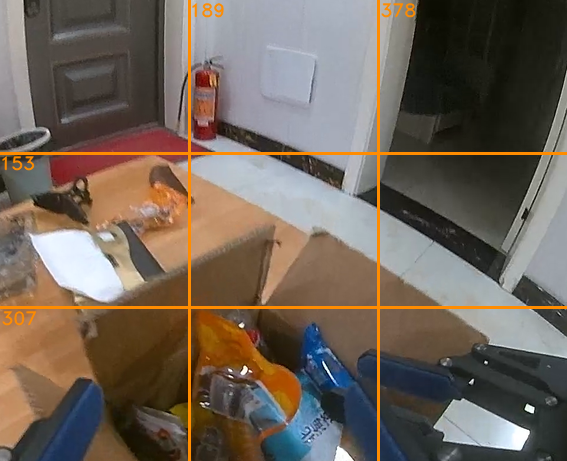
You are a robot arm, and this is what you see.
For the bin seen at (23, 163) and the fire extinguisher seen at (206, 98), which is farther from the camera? fire extinguisher
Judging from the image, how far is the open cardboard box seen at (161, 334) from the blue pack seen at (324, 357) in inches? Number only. 3.9
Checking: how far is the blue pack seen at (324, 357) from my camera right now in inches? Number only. 8.4
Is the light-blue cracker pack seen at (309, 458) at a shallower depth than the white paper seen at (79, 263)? Yes
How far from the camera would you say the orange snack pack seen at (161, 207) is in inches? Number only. 20.4
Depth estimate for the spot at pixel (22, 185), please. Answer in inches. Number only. 46.0
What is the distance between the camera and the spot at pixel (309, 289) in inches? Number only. 9.7
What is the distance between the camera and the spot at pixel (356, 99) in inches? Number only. 61.8
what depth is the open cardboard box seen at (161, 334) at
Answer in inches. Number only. 7.1
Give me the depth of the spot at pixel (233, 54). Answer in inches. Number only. 73.4
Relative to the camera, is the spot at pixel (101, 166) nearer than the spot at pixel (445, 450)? No
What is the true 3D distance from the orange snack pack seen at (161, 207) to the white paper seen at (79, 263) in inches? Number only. 8.9
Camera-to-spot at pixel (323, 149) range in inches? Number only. 70.4
